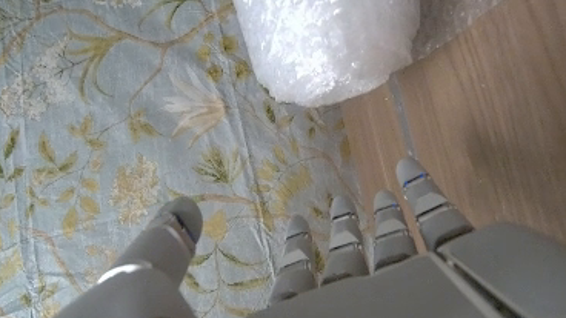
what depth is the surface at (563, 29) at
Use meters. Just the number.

0.130

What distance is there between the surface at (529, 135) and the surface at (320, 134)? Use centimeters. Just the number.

40.8

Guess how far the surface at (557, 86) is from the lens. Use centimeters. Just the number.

13.6

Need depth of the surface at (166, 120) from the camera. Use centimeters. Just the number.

54.0

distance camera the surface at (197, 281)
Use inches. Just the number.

18.6

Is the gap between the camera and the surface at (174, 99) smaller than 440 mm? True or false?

false

